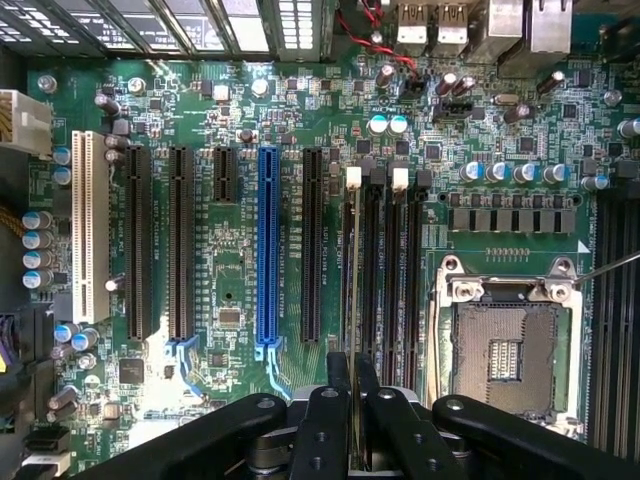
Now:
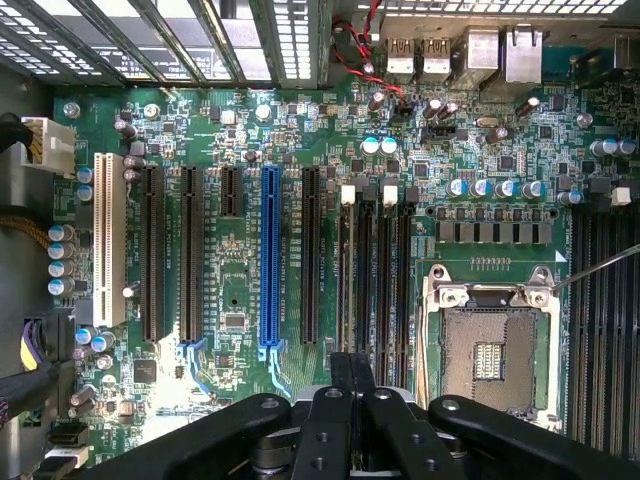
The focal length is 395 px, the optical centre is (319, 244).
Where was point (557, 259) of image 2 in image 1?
[580, 250]
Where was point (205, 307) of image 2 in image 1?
[197, 302]
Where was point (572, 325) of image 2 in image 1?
[595, 321]
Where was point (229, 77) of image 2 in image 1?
[222, 48]
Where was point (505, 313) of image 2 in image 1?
[523, 308]
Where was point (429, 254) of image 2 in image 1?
[441, 244]
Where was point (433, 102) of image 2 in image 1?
[448, 76]
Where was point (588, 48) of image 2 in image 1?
[620, 16]
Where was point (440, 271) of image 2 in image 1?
[453, 263]
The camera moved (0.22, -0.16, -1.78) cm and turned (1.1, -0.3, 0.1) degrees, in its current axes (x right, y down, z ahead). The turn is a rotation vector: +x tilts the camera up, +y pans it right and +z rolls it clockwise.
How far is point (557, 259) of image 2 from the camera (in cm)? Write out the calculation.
Match in image 1: (580, 250)
Lens distortion: small
With the camera's turn undone = (580, 250) rotated by (-1.1, 0.3, -0.1) degrees = (583, 257)
Disparity in x = 583 - 557 = 26 px
Pixels from centre = 583 - 319 = 264 px
Depth = (focal length * move right - pixels from centre * move ahead) / disparity = (395 * 0.22 - 264 * (-1.78)) / 26 = (86.9 - (-469.92)) / 26 = 556.82 / 26 = 21.4 cm
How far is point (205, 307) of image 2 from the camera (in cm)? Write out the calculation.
Match in image 1: (197, 302)
Lens distortion: small
With the camera's turn undone = (197, 302) rotated by (-1.1, 0.3, -0.1) degrees = (199, 310)
Disparity in x = 199 - 205 = -6 px, too small to triangulate
Estimated depth ~ 20.8 cm
